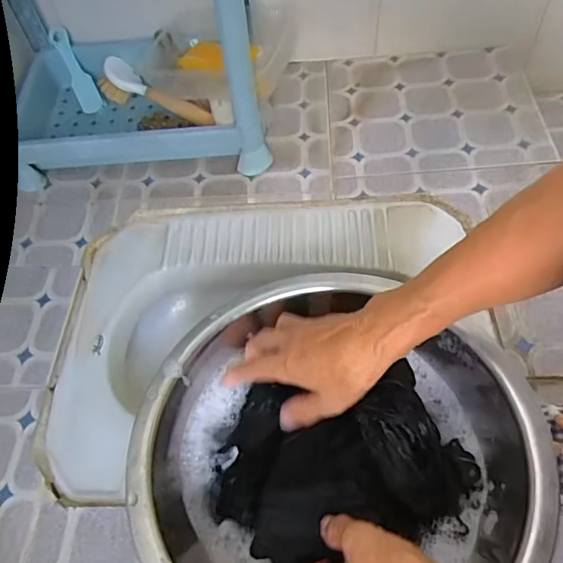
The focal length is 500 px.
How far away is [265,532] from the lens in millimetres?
400

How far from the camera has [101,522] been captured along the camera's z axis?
1.579 ft

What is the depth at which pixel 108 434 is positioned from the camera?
1.793ft

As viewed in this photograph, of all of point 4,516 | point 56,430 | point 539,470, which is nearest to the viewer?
point 539,470

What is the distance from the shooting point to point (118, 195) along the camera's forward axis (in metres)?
0.73

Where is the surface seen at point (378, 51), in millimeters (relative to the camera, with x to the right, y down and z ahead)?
(200, -477, 1045)

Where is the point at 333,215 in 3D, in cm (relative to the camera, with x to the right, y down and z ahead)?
(6.8, -8.6, 66.3)

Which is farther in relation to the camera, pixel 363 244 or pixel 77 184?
pixel 77 184

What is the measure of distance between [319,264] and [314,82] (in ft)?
1.16

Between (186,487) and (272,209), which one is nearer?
(186,487)

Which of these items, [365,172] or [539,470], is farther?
[365,172]

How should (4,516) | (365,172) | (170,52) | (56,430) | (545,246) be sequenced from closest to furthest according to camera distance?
(545,246) → (4,516) → (56,430) → (365,172) → (170,52)

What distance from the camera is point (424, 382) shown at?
0.49 metres

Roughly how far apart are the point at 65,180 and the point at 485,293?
625 mm

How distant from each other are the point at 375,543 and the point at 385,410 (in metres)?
0.12

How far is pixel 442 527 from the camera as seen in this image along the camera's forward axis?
1.368 ft

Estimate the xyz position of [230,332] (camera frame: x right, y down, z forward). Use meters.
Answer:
(-0.052, 0.052, 0.515)

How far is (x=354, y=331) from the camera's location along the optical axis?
0.39 m

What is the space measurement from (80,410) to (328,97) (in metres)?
0.56

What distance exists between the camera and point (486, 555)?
0.42 m

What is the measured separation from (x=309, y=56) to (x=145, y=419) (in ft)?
2.27

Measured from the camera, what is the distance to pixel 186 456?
18.23 inches

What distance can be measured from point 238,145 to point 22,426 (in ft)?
1.43
